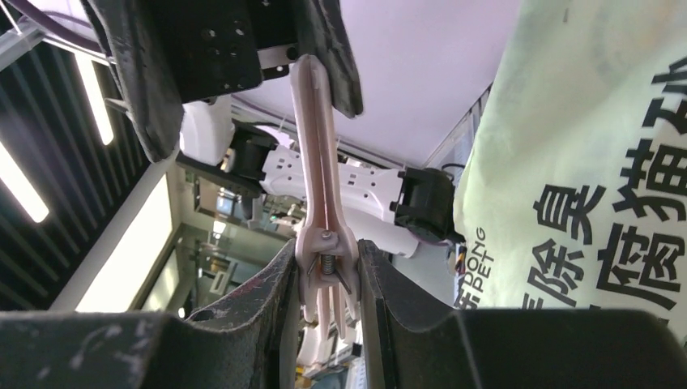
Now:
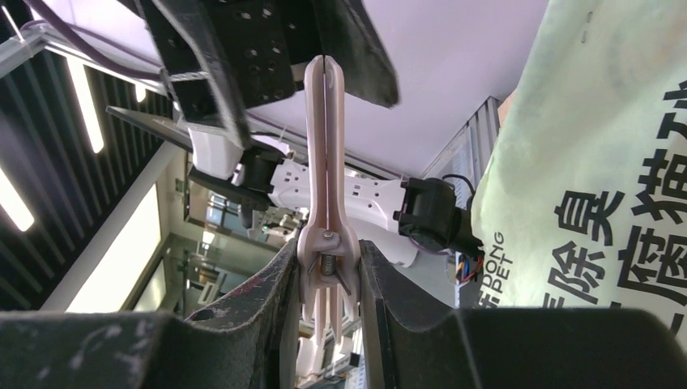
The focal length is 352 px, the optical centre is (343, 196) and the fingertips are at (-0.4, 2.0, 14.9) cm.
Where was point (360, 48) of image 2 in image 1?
[322, 40]
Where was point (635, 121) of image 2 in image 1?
[620, 108]
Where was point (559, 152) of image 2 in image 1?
[539, 143]
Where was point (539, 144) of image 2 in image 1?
[520, 134]
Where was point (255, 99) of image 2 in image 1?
[214, 88]
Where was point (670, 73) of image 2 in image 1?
[660, 54]
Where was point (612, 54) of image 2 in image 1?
[596, 34]
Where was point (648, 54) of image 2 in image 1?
[636, 33]
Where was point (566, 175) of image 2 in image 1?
[546, 168]
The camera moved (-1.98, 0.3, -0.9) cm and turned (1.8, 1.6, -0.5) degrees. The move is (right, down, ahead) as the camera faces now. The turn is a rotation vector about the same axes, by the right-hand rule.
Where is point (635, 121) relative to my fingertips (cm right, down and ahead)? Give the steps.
Same point in image 1: (620, 108)
Lens distortion: small
Corrected for the turn = (620, 108) rotated by (-1.8, -1.6, 0.5) degrees = (603, 124)
Disparity in x = 603 − 635 = -32 px
Pixels from centre = 603 − 343 = 260 px
Depth = (focal length × move right − pixels from centre × move ahead) / disparity = (352 × (-1.98) − 260 × (-0.9)) / (-32) = (-696.96 − (-234)) / (-32) = -462.96 / (-32) = 14.5 cm
Right of the camera ≈ 12.2 cm
Down from the camera ≈ -3.2 cm
Offset = (right, down, depth) − fingertips = (12.2, -3.2, 14.5) − (-0.4, 2.0, 14.9) = (12.6, -5.2, -0.4) cm
Would closing now pinch that exact spot? no
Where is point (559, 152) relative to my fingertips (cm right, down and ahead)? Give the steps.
Same point in image 1: (539, 143)
Lens distortion: small
Corrected for the turn = (539, 143) rotated by (-1.8, -1.6, 0.5) degrees = (526, 157)
Disparity in x = 526 − 559 = -33 px
Pixels from centre = 526 − 343 = 183 px
Depth = (focal length × move right − pixels from centre × move ahead) / disparity = (352 × (-1.98) − 183 × (-0.9)) / (-33) = (-696.96 − (-164.7)) / (-33) = -532.26 / (-33) = 16.1 cm
Right of the camera = (x − centre x) × depth / focal length = (559 − 343) × 16.1 / 352 = 9.9 cm
Down from the camera = (y − centre y) × depth / focal length = (152 − 196) × 16.1 / 352 = -2.0 cm
Offset = (right, down, depth) − fingertips = (9.9, -2.0, 16.1) − (-0.4, 2.0, 14.9) = (10.3, -4.0, 1.2) cm
Would closing now pinch that exact spot? no
